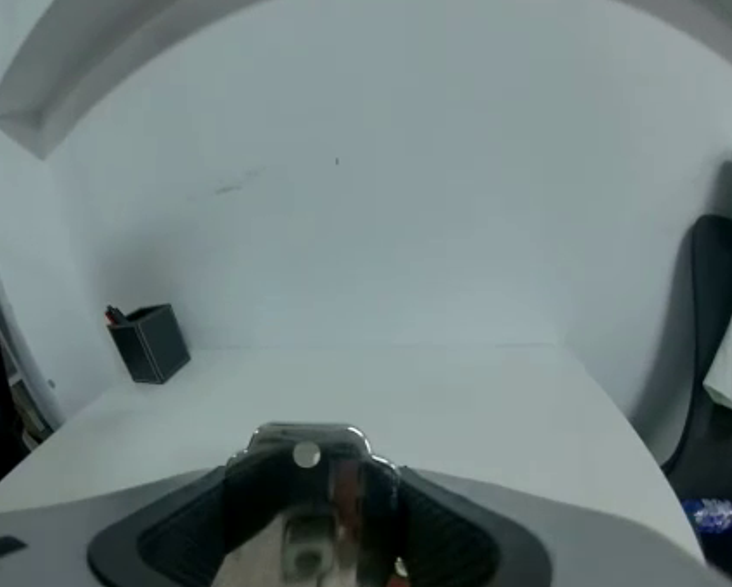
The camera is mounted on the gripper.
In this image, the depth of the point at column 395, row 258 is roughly 39.1 centimeters.
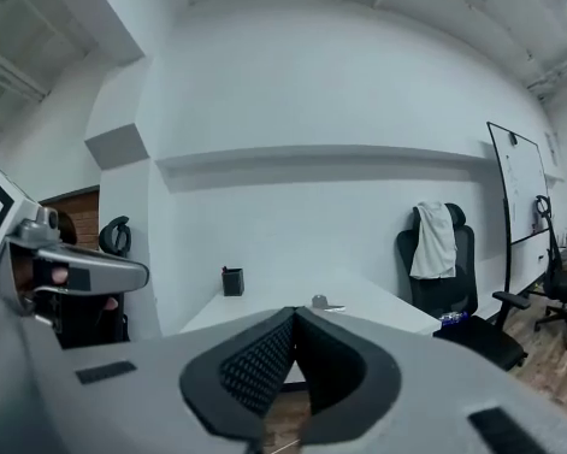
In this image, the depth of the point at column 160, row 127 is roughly 84.3 centimeters.
